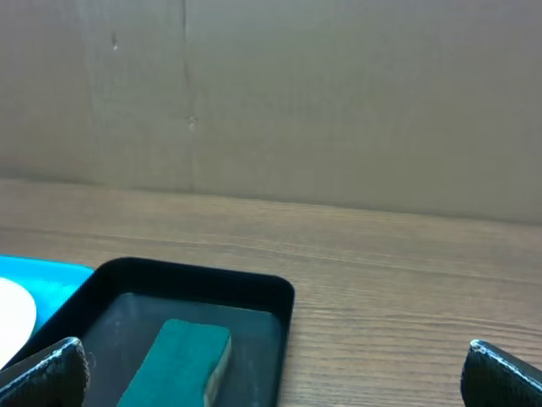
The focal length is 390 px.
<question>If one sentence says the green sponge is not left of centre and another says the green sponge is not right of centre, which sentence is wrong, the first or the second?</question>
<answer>the first</answer>
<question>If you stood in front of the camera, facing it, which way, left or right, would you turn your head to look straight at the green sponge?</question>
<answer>right</answer>
